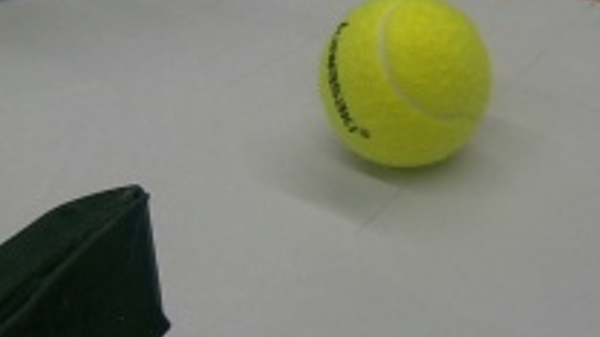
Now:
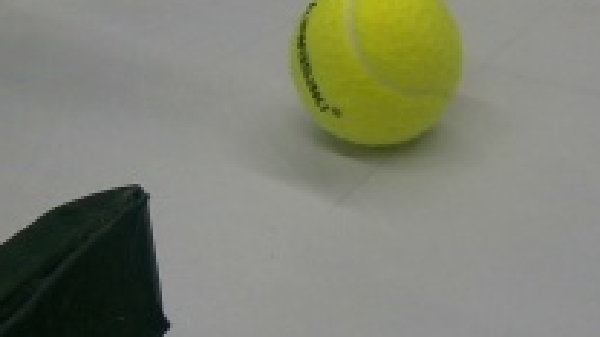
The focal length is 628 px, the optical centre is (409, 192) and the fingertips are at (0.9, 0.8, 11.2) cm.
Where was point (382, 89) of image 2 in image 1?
[412, 112]
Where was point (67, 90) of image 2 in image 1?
[92, 103]
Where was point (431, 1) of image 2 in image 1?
[462, 24]
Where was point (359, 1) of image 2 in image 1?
[391, 23]
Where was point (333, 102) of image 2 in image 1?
[361, 123]
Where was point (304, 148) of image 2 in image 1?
[330, 168]
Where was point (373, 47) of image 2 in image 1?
[405, 70]
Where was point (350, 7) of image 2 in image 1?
[383, 29]
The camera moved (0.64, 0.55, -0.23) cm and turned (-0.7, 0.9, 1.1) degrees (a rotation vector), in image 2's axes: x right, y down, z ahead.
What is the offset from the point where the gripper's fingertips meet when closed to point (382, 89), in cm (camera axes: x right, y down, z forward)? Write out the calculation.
Same point in image 1: (412, 112)
Lens distortion: small
With the camera's turn undone = (412, 112) rotated by (0.7, -0.9, -1.1) degrees = (401, 104)
Parallax in x = 401 - 382 = 19 px
Pixels from centre = 401 - 409 = -8 px
Depth = (focal length * move right - pixels from centre * move ahead) / parallax = (628 * 0.64 - (-8) * (-0.23)) / 19 = (401.92 - 1.84) / 19 = 400.08 / 19 = 21.1 cm
Right of the camera = (x - centre x) * depth / focal length = (382 - 409) * 21.1 / 628 = -0.9 cm
Down from the camera = (y - centre y) * depth / focal length = (89 - 192) * 21.1 / 628 = -3.5 cm
Offset = (right, down, depth) - fingertips = (-0.9, -3.5, 21.1) - (0.9, 0.8, 11.2) = (-1.8, -4.3, 9.9) cm
If I closed now, would that point be between the fingertips? no
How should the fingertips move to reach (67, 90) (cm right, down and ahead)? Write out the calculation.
Same point in image 1: (92, 103)
Lens distortion: small
With the camera's turn undone = (92, 103) rotated by (0.7, -0.9, -1.1) degrees = (77, 101)
Parallax in y = 101 - 90 = 11 px
Pixels from centre = 101 - 192 = -91 px
Depth = (focal length * move down - pixels from centre * move ahead) / parallax = (628 * 0.55 - (-91) * (-0.23)) / 11 = (345.4 - 20.93) / 11 = 324.47 / 11 = 29.5 cm
Right of the camera = (x - centre x) * depth / focal length = (67 - 409) * 29.5 / 628 = -16.1 cm
Down from the camera = (y - centre y) * depth / focal length = (90 - 192) * 29.5 / 628 = -4.8 cm
Offset = (right, down, depth) - fingertips = (-16.1, -4.8, 29.5) - (0.9, 0.8, 11.2) = (-17.0, -5.6, 18.3) cm
If I closed now, would that point be between the fingertips? no
